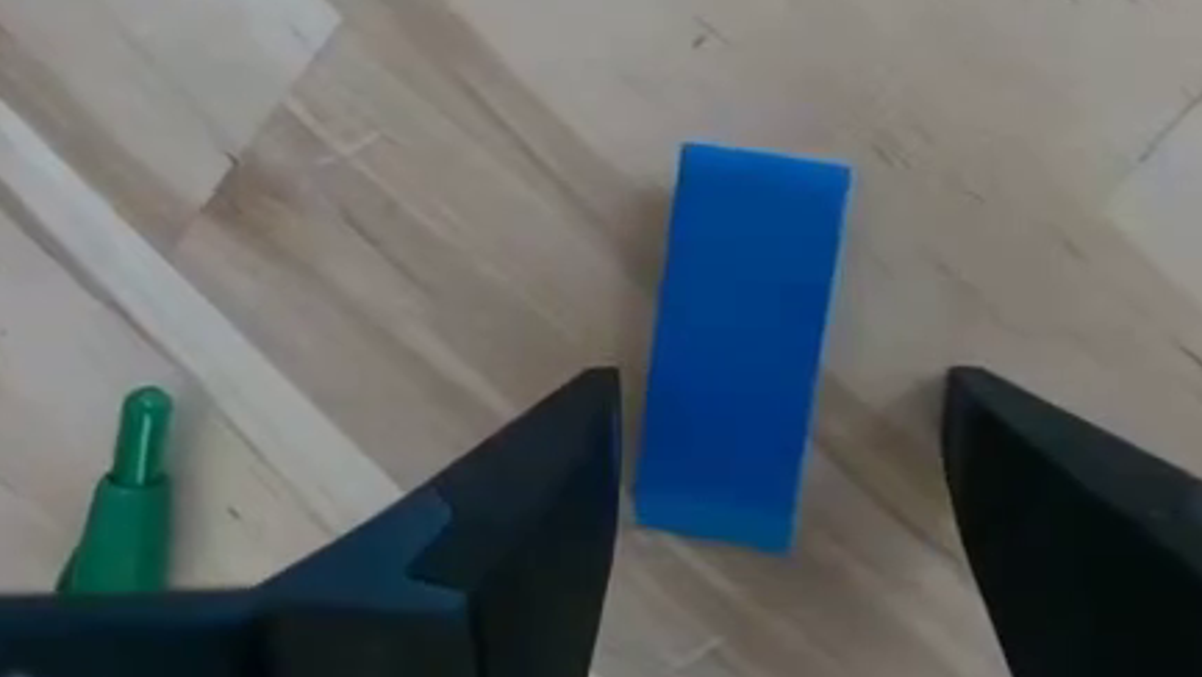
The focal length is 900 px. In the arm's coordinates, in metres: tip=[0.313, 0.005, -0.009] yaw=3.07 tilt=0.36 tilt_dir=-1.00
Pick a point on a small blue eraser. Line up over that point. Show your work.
Small blue eraser: at (756, 228)
Going straight down, the gripper lands at: (796, 400)
Gap right in the picture ~ -0.003 m
Gap up in the picture ~ 0.021 m
Picture right, in the arm's axes = (cos(yaw), sin(yaw)) = (cos(3.07), sin(3.07)) = (-0.997, 0.072)
Picture up, in the arm's axes = (-sin(yaw), cos(yaw)) = (-0.072, -0.997)
Move = gap right * picture right + gap up * picture up = -0.003 * (-0.997, 0.072) + 0.021 * (-0.072, -0.997) = (0.001, -0.021) m
New position = tip + move = (0.313, 0.005) + (0.001, -0.021) = (0.314, -0.016) m
Distance to move = sqrt(0.001**2 + (-0.021)**2) = 0.021 m
Lined up before the move (within 0.02 m)? 0.021 >= 0.02, so no
